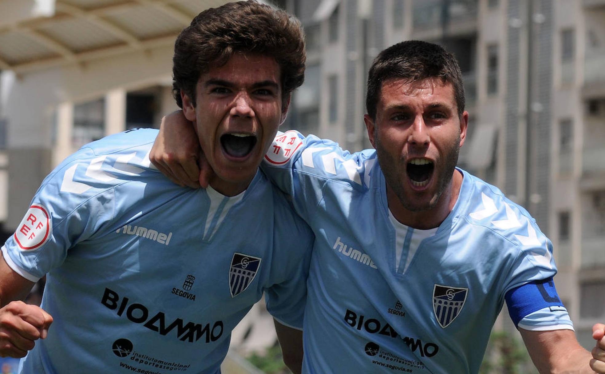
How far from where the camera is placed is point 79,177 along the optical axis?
432cm

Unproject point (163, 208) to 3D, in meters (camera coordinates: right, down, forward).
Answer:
(-0.64, 0.10, 4.50)

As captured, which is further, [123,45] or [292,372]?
[123,45]

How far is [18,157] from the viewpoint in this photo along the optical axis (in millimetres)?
18938

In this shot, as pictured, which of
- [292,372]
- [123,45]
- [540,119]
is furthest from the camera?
[540,119]

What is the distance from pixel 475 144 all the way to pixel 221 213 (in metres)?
14.5

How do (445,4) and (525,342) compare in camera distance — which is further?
(445,4)

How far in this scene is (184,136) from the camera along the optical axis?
4.51 meters

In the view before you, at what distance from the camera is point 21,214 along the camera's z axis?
18.9m

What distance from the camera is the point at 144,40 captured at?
590 inches

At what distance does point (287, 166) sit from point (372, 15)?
14922mm

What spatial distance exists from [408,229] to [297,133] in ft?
2.94

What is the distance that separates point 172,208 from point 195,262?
0.28 m

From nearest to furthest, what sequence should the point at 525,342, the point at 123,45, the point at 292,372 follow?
the point at 525,342, the point at 292,372, the point at 123,45

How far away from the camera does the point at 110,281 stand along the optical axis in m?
4.53

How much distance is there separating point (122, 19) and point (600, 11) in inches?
411

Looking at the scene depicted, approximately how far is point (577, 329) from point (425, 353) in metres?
13.5

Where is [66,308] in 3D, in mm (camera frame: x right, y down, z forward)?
(-1128, 581, 4637)

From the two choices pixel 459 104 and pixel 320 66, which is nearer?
pixel 459 104

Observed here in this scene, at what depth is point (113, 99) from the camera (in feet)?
93.4

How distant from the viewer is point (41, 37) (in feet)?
50.1

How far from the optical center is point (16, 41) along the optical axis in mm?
15750

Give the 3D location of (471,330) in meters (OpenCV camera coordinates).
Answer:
(0.77, 0.66, 4.45)
